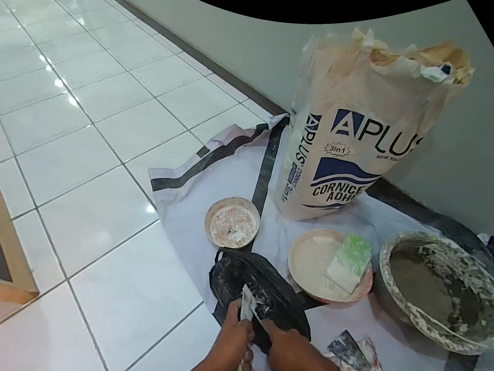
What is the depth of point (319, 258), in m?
0.604
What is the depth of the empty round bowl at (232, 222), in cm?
73.2
